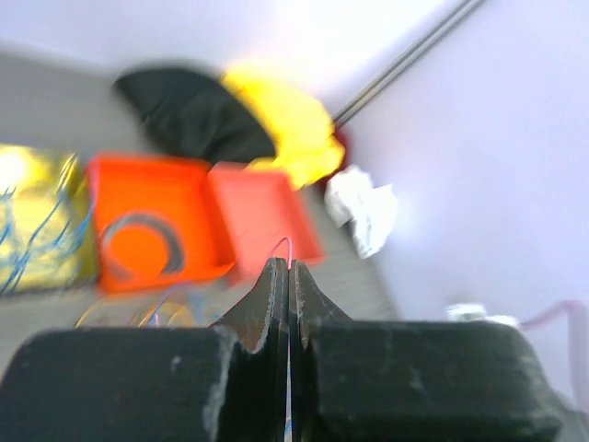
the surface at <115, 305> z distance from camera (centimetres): 46.5
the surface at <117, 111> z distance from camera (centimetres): 60.6
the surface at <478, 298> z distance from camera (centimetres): 77.2
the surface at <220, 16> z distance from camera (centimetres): 60.7
